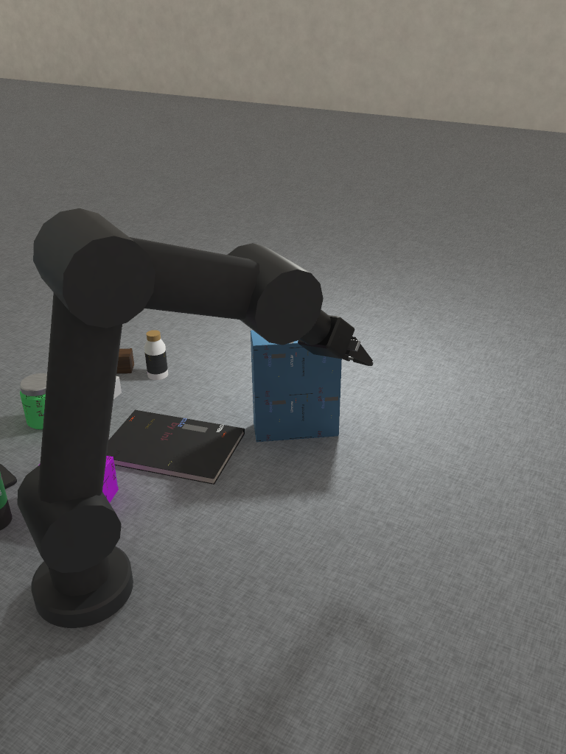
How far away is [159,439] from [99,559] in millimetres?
414

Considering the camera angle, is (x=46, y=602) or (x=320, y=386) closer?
(x=46, y=602)

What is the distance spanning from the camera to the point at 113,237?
772mm

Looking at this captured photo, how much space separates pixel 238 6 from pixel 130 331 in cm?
325.6

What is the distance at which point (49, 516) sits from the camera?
90.6cm

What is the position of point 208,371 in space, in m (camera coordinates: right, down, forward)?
(-0.169, -0.013, 1.602)

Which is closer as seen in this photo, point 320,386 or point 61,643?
point 61,643

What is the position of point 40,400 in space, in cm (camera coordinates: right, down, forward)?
(-47.0, 4.6, 137.0)

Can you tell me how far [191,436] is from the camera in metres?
1.364

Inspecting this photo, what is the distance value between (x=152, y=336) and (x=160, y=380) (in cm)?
10.5

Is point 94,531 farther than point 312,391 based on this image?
No

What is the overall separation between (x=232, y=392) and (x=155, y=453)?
26.7 centimetres

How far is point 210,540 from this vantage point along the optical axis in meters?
1.139

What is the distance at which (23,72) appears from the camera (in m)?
5.345

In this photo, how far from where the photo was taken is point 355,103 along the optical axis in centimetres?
415.7

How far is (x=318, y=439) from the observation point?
54.06 inches

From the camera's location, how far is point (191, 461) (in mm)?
1297

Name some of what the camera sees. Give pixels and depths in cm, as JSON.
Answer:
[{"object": "bottle", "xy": [155, 356], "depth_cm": 154.1}, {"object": "block", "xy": [125, 361], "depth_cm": 158.0}]
